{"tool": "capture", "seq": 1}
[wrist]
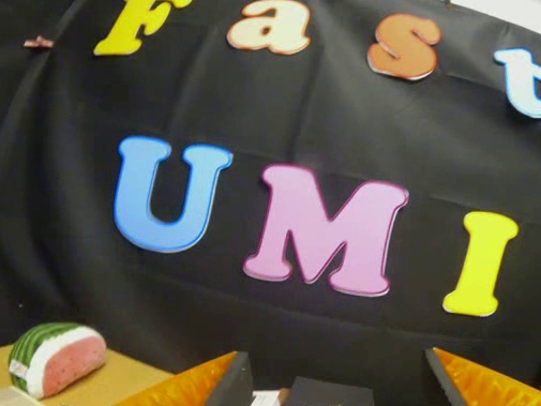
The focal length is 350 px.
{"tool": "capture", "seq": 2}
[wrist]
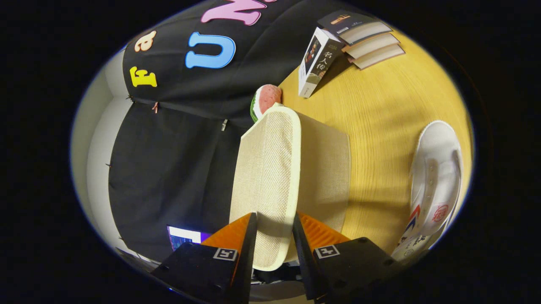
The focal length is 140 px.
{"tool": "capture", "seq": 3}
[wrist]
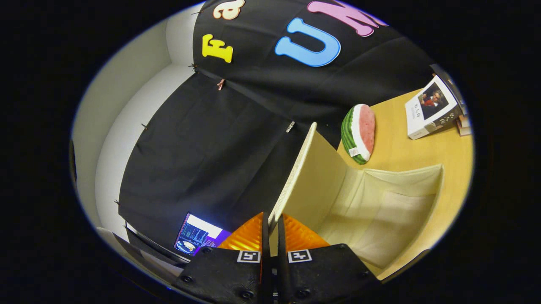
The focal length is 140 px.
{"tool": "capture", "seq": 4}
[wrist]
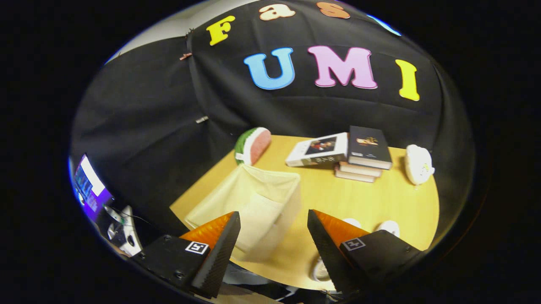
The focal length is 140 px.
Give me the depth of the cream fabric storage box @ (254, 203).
476mm
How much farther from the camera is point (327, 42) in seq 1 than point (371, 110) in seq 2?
665mm
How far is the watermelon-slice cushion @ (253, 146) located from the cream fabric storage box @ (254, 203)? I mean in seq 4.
308mm
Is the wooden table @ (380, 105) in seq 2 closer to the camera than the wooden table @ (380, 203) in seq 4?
Yes
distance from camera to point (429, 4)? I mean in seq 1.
881mm
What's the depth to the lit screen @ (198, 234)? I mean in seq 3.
713mm
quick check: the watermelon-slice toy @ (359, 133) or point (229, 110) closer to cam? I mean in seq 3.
The watermelon-slice toy @ (359, 133)
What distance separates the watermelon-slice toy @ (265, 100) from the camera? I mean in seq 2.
535mm
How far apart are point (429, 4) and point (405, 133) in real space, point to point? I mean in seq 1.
568mm
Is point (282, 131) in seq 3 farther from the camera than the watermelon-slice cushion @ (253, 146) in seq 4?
Yes
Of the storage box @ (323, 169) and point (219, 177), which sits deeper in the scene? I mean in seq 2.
Point (219, 177)
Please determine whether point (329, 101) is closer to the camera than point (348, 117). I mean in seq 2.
No
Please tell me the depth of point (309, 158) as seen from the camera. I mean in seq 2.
176mm
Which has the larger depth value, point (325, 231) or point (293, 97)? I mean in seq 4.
Point (293, 97)
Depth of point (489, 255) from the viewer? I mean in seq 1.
759mm
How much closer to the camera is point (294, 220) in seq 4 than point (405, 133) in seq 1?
446mm
